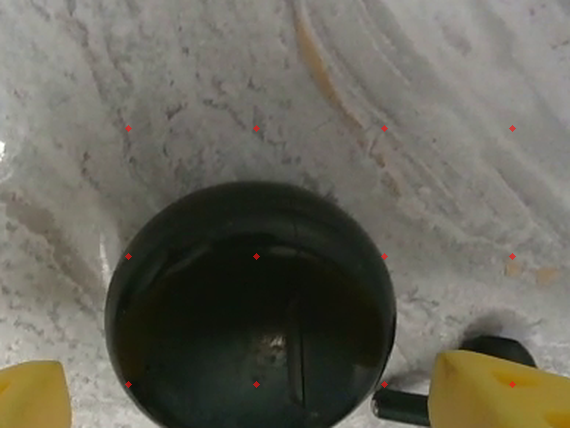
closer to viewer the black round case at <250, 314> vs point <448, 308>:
black round case at <250, 314>
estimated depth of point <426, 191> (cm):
10.8
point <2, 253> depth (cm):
10.1
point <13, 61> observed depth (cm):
8.7
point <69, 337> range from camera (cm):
11.1
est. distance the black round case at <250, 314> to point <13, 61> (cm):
5.5
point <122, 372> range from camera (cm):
9.6
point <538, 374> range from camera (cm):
8.5
